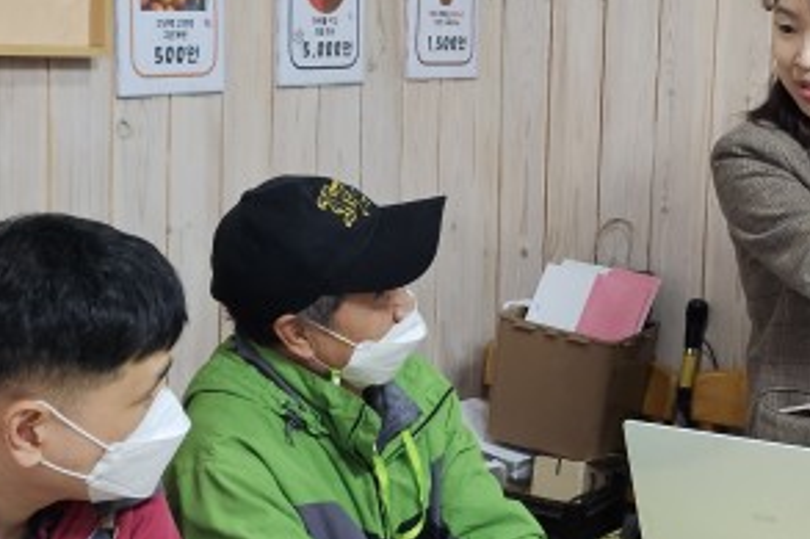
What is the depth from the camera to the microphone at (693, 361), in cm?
297.1
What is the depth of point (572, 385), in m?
2.846
